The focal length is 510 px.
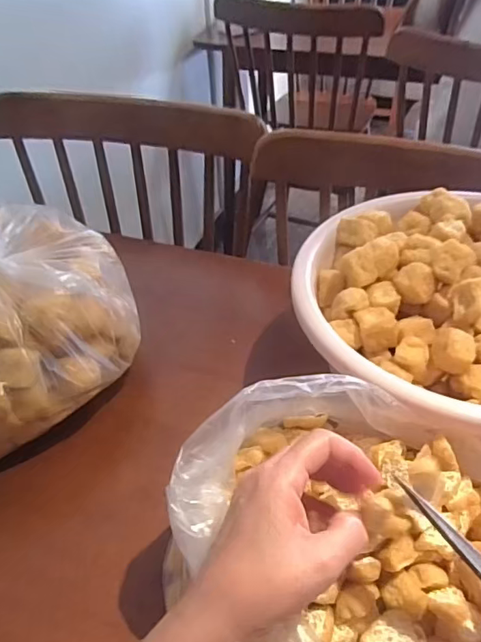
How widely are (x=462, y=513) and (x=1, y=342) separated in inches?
14.91

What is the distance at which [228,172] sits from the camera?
851 mm

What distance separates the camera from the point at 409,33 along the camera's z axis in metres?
1.187

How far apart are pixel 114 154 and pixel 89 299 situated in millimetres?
505

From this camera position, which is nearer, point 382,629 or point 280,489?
point 280,489

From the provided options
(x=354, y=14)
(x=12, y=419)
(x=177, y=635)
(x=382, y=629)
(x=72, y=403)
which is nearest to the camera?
(x=177, y=635)

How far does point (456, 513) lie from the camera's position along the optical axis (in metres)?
0.332

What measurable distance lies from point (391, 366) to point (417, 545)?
0.509ft

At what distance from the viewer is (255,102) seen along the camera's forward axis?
1.636 m

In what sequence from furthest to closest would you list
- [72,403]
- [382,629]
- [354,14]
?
[354,14]
[72,403]
[382,629]

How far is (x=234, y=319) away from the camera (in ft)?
2.194

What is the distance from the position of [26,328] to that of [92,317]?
0.056m

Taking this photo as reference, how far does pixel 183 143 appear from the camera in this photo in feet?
2.818

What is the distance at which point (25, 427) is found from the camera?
17.77 inches

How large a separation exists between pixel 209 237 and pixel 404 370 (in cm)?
56.0

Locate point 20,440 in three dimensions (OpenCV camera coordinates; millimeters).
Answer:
(-196, 113, 460)

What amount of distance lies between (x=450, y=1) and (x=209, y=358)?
120.0 cm

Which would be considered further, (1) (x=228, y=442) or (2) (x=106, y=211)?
(2) (x=106, y=211)

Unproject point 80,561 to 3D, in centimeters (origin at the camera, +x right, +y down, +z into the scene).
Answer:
(-13.1, 20.1, 40.2)

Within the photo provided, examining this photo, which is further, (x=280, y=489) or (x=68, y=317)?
(x=68, y=317)

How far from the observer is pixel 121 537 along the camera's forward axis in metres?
0.427

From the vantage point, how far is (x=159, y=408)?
54.5 cm

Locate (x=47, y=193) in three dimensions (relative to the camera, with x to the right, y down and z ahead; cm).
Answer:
(-32.2, -19.8, 94.3)
